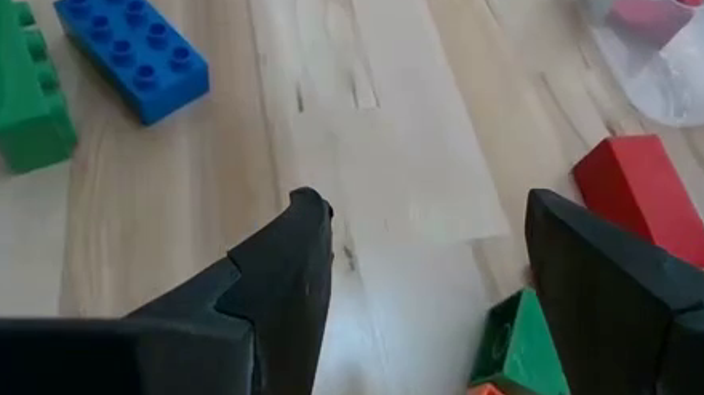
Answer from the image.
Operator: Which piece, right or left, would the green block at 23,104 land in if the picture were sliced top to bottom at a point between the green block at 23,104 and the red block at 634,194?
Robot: Left.
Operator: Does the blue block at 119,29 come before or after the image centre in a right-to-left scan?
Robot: After.
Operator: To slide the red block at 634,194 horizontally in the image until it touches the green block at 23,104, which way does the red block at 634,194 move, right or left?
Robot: Left.
